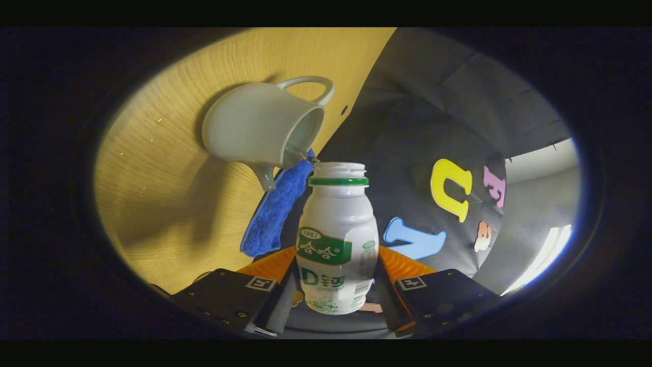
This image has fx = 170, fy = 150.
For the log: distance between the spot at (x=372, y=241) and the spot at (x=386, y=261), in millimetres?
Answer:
Straight line: 24 mm.
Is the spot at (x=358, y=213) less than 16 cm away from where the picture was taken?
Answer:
yep
